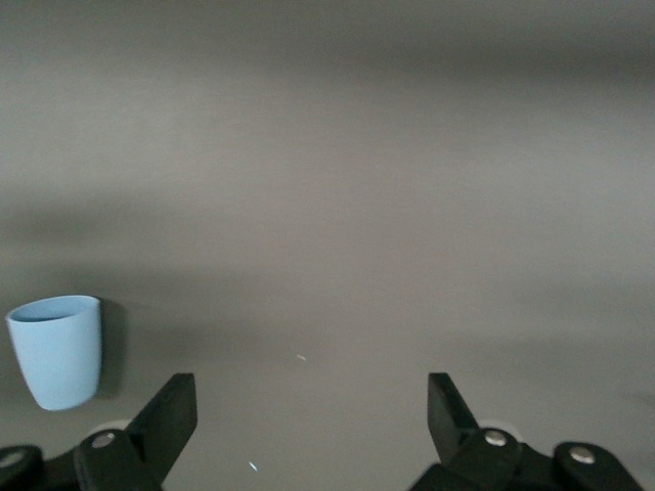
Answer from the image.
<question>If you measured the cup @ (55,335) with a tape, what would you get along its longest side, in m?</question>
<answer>0.12</answer>
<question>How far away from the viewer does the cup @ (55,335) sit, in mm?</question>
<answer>401</answer>
